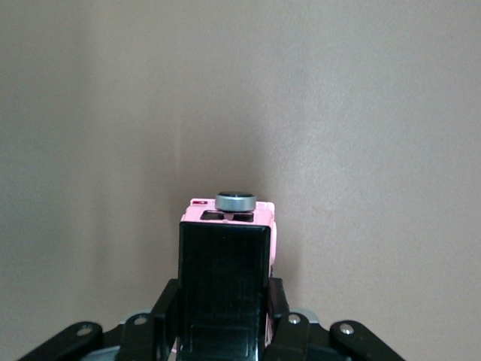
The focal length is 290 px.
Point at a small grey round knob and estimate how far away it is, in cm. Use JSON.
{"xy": [236, 201], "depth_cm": 13.7}
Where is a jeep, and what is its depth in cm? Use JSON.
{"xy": [229, 263], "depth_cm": 12.6}
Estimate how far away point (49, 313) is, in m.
0.199
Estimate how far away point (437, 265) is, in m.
0.188
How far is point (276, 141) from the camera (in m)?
0.186
